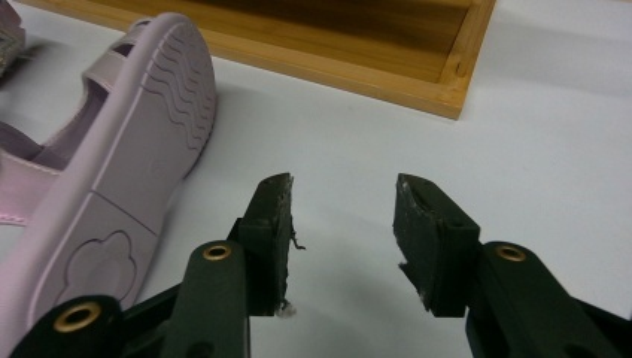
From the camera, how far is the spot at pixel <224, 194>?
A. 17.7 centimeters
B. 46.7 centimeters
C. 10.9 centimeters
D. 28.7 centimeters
A.
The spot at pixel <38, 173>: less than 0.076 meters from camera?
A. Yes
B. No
B.
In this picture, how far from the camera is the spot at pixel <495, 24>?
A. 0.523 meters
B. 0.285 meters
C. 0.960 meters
B.
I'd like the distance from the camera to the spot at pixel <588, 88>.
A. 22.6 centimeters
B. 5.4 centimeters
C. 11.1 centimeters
A.
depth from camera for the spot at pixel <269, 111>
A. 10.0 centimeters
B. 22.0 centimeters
B.
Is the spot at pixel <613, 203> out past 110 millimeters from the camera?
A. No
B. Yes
B.
